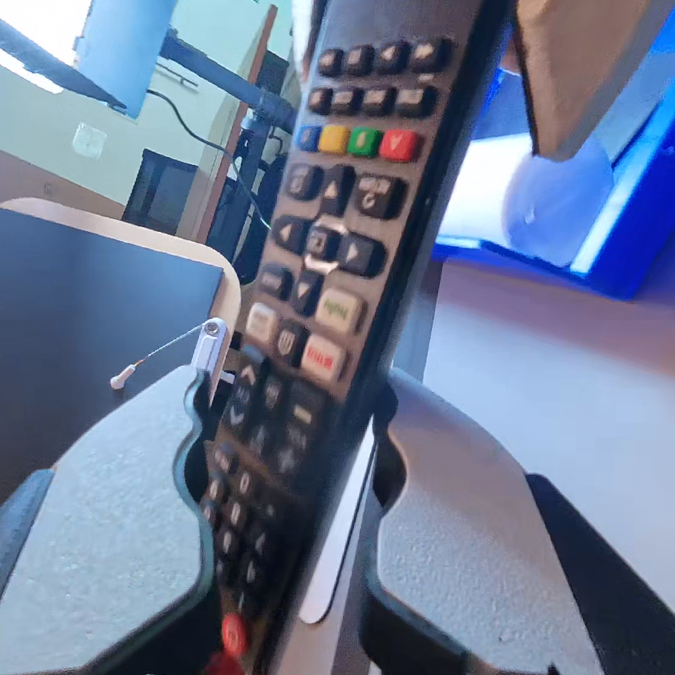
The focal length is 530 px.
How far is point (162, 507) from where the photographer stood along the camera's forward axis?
79mm

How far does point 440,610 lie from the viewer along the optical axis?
0.218ft

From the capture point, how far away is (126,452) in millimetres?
91

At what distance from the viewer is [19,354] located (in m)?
0.416

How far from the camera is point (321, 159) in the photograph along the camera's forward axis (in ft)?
0.392

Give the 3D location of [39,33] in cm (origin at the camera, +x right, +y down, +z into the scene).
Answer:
(-28.0, -27.6, 51.2)

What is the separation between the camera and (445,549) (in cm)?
7.6

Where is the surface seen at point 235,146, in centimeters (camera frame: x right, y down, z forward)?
(-35.9, -62.0, 186.3)

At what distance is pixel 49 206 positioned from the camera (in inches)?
18.12

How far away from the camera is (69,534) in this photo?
7.3 cm

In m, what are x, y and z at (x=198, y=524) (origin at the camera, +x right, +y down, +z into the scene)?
(-0.022, 0.029, 0.076)

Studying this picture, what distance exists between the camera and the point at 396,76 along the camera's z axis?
108 millimetres
